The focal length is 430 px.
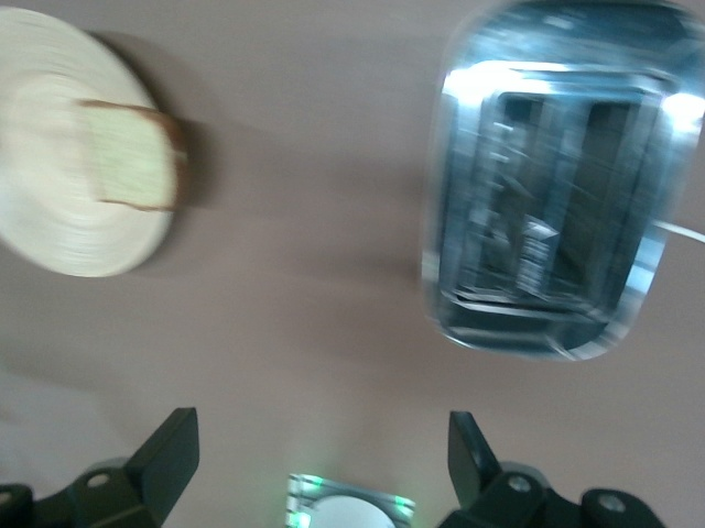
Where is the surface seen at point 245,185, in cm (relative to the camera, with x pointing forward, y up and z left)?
(51.9, 9.8, 13.4)

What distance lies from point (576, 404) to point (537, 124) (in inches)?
16.24

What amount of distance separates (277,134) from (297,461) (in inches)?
19.18

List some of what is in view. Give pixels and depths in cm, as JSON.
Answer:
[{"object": "toaster", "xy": [551, 177], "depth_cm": 28.7}]

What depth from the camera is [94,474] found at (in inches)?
4.36

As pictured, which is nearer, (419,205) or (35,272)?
(419,205)

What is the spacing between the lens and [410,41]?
1.421 ft

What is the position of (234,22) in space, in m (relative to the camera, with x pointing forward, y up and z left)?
(0.456, 0.263, 0.131)

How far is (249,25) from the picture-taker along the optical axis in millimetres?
455

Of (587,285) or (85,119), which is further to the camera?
(85,119)

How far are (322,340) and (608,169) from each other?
1.303 ft

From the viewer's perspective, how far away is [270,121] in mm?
486

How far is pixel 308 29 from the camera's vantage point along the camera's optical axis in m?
0.445

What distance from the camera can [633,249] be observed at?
29.4cm

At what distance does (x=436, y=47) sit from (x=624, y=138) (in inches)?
9.02

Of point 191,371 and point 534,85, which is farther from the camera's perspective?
point 191,371

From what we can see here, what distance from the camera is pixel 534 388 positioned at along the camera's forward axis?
54.6cm

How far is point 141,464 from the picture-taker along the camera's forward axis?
11.3 centimetres
